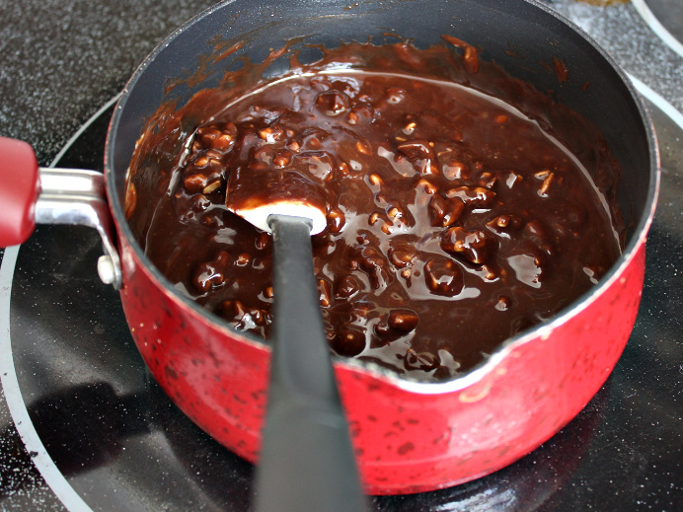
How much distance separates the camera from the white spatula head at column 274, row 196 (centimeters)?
About 42.9 cm from the camera.
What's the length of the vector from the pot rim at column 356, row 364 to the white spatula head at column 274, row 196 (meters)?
Just about 0.105 m.
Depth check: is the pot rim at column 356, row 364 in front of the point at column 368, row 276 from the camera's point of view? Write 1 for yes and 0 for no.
1
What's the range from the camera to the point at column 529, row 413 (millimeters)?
Maybe 375 mm.
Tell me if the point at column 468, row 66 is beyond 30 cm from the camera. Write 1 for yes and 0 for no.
1
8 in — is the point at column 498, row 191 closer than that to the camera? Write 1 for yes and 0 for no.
0
